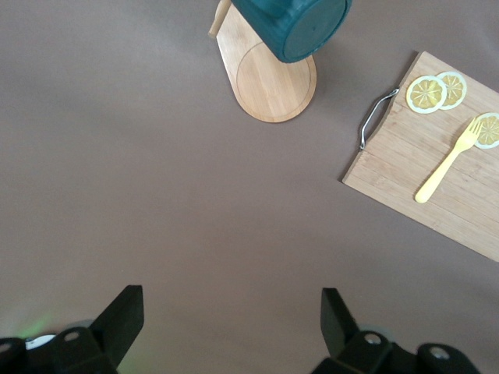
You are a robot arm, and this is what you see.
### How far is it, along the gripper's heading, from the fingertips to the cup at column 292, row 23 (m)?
0.08 m.

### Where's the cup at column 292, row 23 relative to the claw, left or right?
Right.

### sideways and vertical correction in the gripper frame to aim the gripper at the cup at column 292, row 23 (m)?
0.04 m to the right and 0.18 m up.

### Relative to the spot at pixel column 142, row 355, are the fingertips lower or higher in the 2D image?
Higher.

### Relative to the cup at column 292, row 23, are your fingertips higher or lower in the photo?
Lower.

